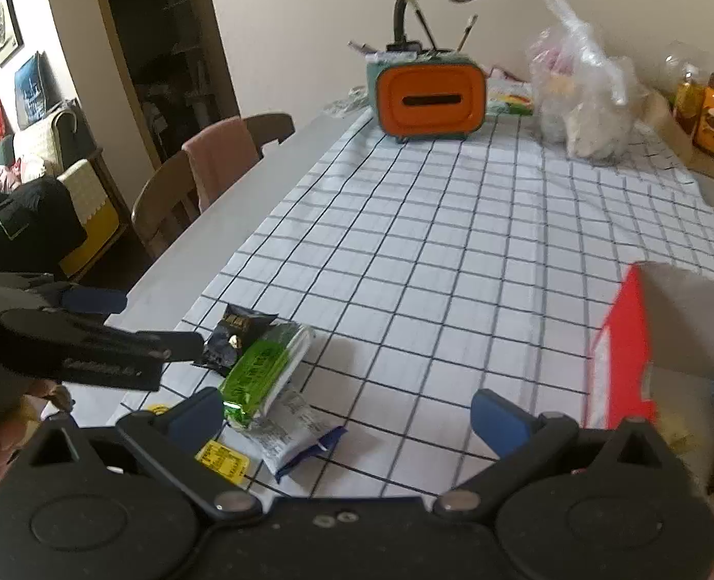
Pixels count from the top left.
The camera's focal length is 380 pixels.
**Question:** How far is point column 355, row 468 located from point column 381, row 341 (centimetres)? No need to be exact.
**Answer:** About 12 centimetres.

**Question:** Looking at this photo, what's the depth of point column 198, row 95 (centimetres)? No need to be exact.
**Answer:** About 275 centimetres.

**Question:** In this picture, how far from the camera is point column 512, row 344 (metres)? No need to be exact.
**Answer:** About 0.33 metres.

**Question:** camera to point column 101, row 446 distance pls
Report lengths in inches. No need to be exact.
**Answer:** About 3 inches.

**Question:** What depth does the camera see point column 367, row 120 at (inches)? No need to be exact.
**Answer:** About 27 inches.

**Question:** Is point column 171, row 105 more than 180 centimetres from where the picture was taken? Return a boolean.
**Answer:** True

